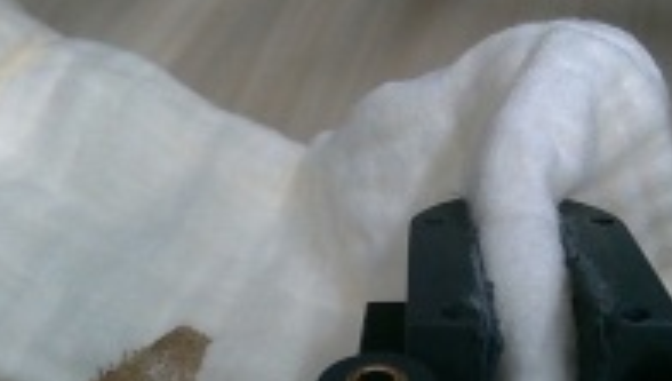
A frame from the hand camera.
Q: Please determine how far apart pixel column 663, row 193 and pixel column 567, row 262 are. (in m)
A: 0.027m.
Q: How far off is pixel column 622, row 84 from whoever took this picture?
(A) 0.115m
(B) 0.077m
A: (A) 0.115m
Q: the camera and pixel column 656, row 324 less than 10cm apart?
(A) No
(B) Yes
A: (B) Yes
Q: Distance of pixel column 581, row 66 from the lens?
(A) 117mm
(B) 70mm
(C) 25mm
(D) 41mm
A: (A) 117mm
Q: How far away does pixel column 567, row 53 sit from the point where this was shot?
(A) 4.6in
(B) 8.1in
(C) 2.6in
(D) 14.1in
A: (A) 4.6in
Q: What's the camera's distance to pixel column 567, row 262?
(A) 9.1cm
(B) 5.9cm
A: (A) 9.1cm
